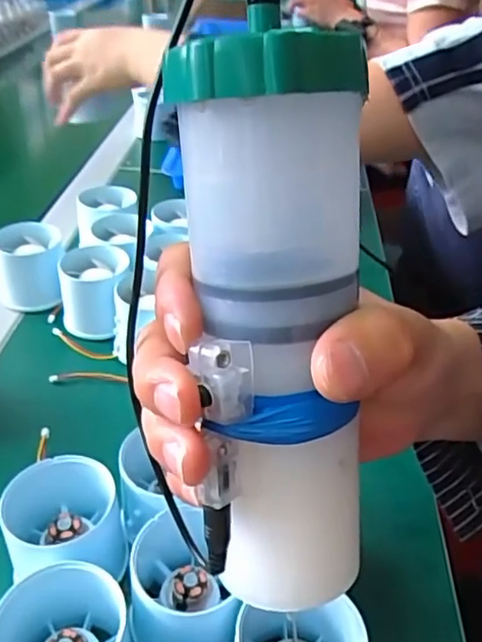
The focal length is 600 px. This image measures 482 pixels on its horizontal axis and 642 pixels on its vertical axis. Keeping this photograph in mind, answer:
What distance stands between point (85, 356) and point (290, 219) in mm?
302

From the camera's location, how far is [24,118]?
158.5 cm

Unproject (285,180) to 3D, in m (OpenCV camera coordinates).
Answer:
(0.012, -0.039, 0.165)

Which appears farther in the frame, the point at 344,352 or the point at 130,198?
the point at 130,198

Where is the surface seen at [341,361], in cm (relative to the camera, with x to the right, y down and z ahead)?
(2.8, 1.1, 16.4)

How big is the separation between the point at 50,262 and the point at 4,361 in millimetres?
83

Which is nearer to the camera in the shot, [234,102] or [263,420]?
[234,102]

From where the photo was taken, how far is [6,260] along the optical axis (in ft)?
1.480

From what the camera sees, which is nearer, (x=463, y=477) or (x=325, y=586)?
(x=325, y=586)

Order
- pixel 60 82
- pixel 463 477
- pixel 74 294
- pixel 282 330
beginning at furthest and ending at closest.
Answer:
pixel 60 82 → pixel 74 294 → pixel 463 477 → pixel 282 330

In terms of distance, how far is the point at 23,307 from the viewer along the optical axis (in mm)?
473

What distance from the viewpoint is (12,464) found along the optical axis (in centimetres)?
36.2

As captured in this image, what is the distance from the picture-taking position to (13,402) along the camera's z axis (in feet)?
1.305

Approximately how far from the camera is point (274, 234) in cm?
17.1

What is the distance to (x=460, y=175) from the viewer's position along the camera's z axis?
1.498 ft

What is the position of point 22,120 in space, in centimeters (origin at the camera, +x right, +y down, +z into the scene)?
(-58.1, -53.5, 158.6)

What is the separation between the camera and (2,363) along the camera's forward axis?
429mm

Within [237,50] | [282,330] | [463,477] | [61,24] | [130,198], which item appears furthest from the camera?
[61,24]

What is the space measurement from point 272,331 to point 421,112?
1.067 feet

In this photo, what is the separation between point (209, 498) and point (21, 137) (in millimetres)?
1720

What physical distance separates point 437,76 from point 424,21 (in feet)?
3.311

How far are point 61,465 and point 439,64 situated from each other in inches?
14.75

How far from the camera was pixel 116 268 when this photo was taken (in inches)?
18.10
